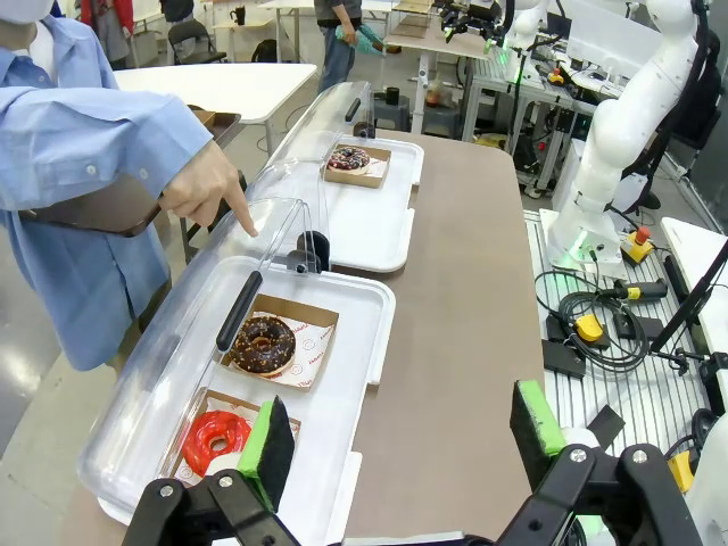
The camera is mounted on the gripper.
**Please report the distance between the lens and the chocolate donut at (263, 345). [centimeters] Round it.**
55cm.

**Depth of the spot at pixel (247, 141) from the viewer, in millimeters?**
2764mm.

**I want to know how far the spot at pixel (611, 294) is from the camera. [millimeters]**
844mm.

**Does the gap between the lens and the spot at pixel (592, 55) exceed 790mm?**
Yes.

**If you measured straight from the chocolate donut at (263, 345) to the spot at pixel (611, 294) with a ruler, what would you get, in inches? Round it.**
31in.

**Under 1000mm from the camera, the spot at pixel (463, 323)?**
Yes.

